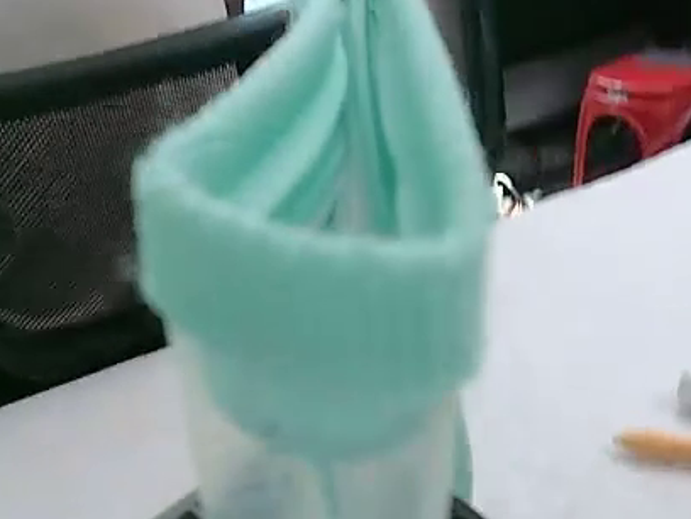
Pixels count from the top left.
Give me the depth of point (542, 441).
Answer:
~342 mm
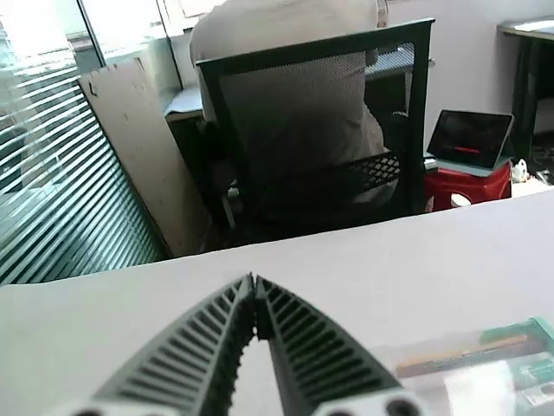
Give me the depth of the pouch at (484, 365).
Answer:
~342 mm
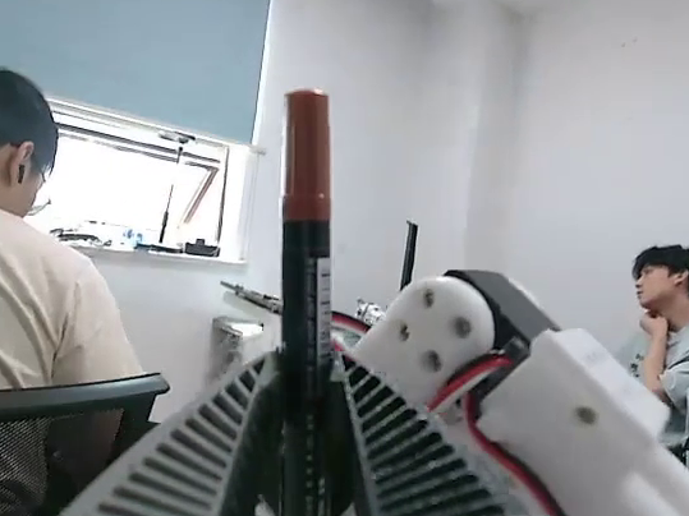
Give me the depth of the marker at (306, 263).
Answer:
~126 mm
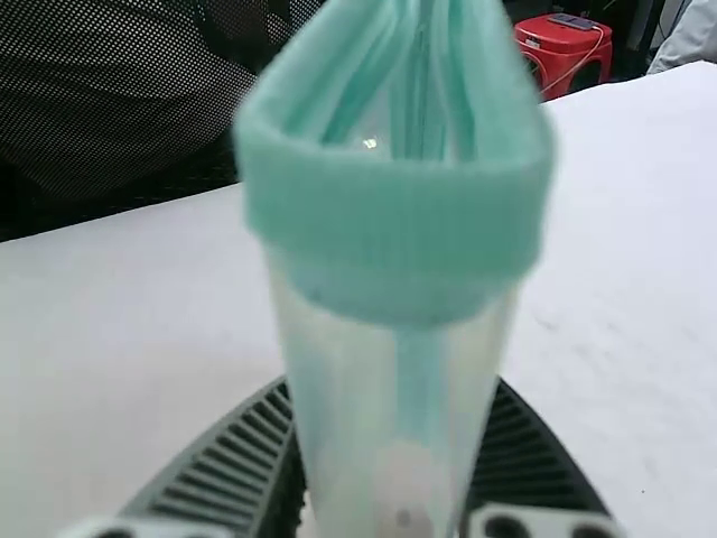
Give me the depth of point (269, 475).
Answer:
~90 mm
